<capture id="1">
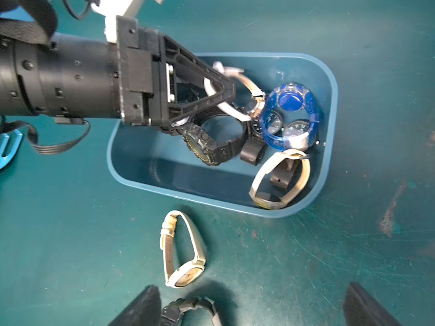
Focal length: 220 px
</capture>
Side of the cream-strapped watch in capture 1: right.
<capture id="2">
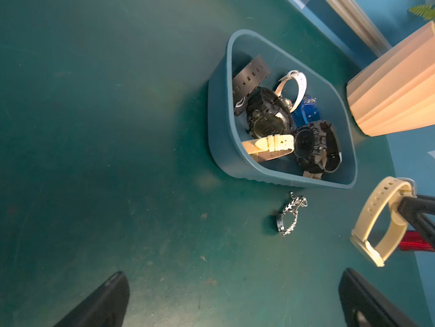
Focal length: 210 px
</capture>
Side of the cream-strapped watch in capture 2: right.
